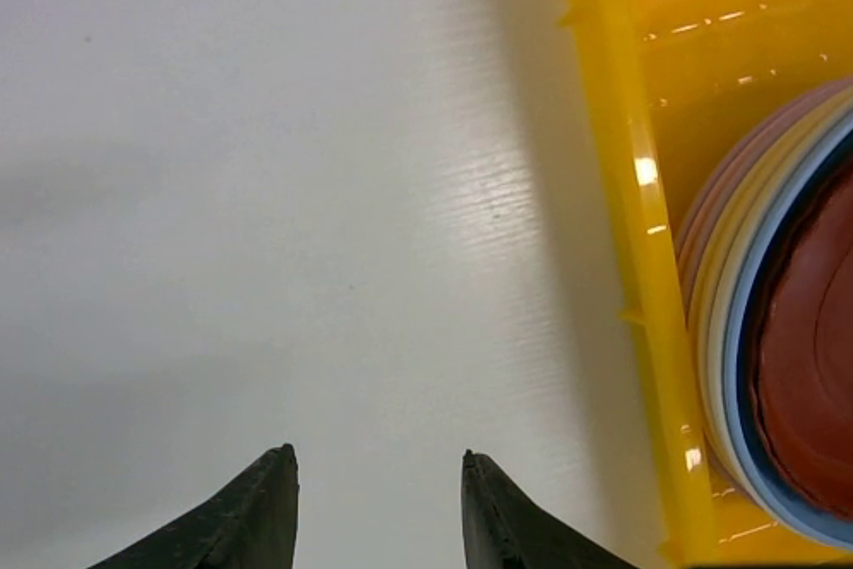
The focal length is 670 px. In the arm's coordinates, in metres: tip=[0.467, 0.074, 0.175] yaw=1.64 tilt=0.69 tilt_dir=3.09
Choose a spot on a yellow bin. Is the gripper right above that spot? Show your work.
Yellow bin: pixel (691, 55)
Spot straight below the gripper: (365, 360)
Gap right in the image ≈ 0.143 m
Gap up in the image ≈ 0.130 m
Image right, in the arm's axes = (cos(yaw), sin(yaw)) = (cos(1.64), sin(1.64)) = (-0.069, 0.998)
Image up, in the arm's axes = (-sin(yaw), cos(yaw)) = (-0.998, -0.069)
Move = gap right × image right + gap up × image up = 0.143 × (-0.069, 0.998) + 0.130 × (-0.998, -0.069) = (-0.140, 0.134) m
New position = tip + move = (0.467, 0.074) + (-0.140, 0.134) = (0.327, 0.208) m
Length of the move = √((-0.140)² + 0.134²) = 0.194 m
Lined up (within 0.02 m)? 0.194 ≥ 0.02, so no
